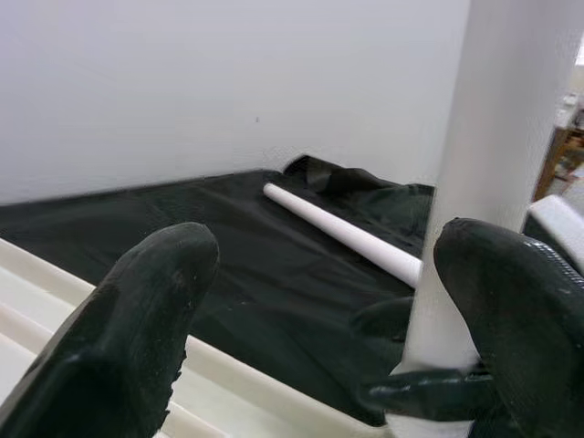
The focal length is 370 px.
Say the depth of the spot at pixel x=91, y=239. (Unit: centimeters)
approx. 42.1cm
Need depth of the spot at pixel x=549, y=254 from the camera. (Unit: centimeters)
approx. 7.0cm
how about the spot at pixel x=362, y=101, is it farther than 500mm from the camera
yep
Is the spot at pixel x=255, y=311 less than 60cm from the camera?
yep
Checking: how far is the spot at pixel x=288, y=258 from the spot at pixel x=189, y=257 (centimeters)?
approx. 41.2cm
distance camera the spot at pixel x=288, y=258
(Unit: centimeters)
approx. 48.8cm
